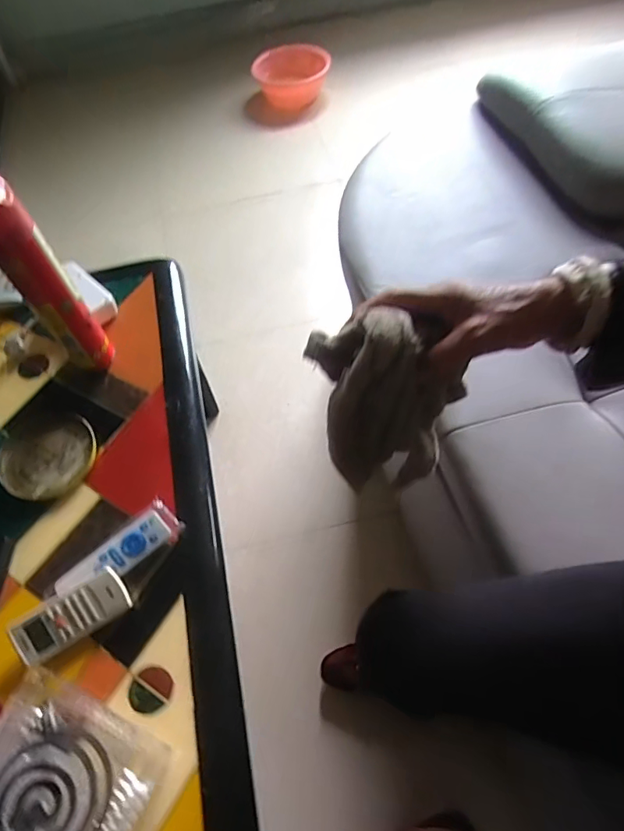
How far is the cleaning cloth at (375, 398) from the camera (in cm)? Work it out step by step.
Opposite edges: (395, 308), (395, 486)
Actual span ≈ 17.3 cm
Apparent span = 486 − 308 = 178 px
Focal length ≈ 490 px
Distance from the camera = focal length × actual span / apparent span = 490 × 17.3 / 178 = 47.6 cm
